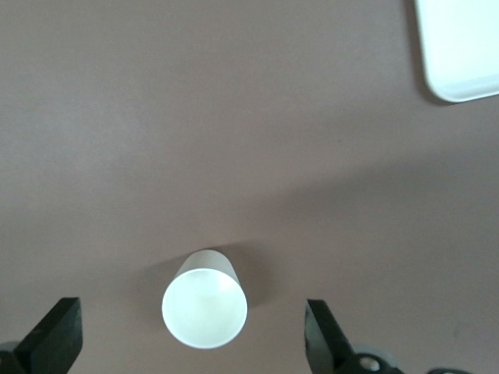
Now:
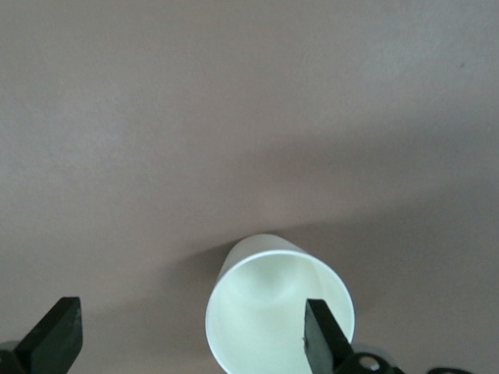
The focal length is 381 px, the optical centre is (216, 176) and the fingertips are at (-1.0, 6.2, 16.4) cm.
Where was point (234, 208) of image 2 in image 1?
[187, 232]
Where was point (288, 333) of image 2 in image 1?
[221, 312]
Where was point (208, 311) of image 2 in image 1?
[165, 299]
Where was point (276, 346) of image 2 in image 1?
[212, 320]
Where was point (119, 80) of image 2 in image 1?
[112, 147]
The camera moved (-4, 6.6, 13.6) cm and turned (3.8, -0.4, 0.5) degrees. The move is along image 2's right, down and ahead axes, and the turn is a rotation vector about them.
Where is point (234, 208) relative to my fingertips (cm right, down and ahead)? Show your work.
Same point in image 1: (187, 232)
Lens distortion: small
Corrected for the turn = (187, 232) rotated by (-3.8, 0.4, -0.5) degrees = (190, 258)
Parallax in y = 258 - 208 = 50 px
Pixels from centre = 258 - 176 = 82 px
Depth = (focal length * move down - pixels from centre * move ahead) / parallax = (381 * 6.6 - 82 * 13.6) / 50 = (2514.6 - 1115.2) / 50 = 1399.4 / 50 = 28.0 cm
Right of the camera = (x - centre x) * depth / focal length = (234 - 216) * 28.0 / 381 = 1.3 cm
Down from the camera = (y - centre y) * depth / focal length = (208 - 176) * 28.0 / 381 = 2.4 cm
From the fingertips = (right, down, depth) - fingertips = (1.3, 2.4, 28.0) - (-1.0, 6.2, 16.4) = (2.3, -3.8, 11.6) cm
Between the fingers? no
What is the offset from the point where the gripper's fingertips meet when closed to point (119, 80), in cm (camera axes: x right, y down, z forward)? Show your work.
Same point in image 1: (112, 147)
Lens distortion: small
Corrected for the turn = (112, 147) rotated by (-3.8, 0.4, -0.5) degrees = (115, 173)
Parallax in y = 173 - 80 = 93 px
Pixels from centre = 173 - 176 = -3 px
Depth = (focal length * move down - pixels from centre * move ahead) / parallax = (381 * 6.6 - (-3) * 13.6) / 93 = (2514.6 - (-40.8)) / 93 = 2555.4 / 93 = 27.5 cm
Right of the camera = (x - centre x) * depth / focal length = (119 - 216) * 27.5 / 381 = -7.0 cm
Down from the camera = (y - centre y) * depth / focal length = (80 - 176) * 27.5 / 381 = -6.9 cm
From the fingertips = (right, down, depth) - fingertips = (-7.0, -6.9, 27.5) - (-1.0, 6.2, 16.4) = (-6.0, -13.1, 11.1) cm
Between the fingers? no
